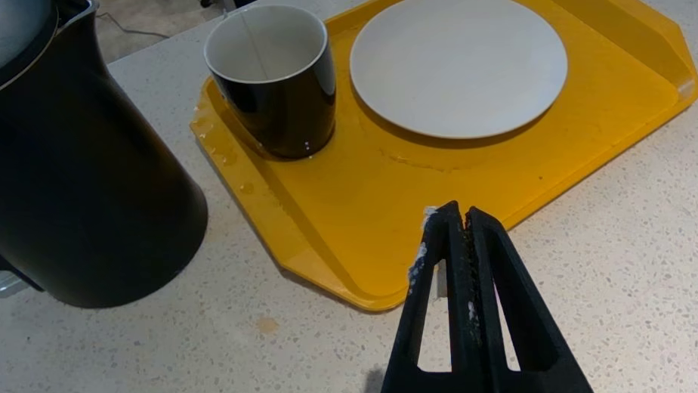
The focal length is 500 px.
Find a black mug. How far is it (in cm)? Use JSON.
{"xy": [267, 55], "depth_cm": 40.5}
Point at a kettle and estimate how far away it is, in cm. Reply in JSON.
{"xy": [69, 200], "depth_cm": 28.2}
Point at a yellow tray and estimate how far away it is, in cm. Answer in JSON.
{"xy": [335, 204], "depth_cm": 40.0}
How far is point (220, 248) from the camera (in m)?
0.383
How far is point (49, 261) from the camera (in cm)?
30.8
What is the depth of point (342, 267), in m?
0.369
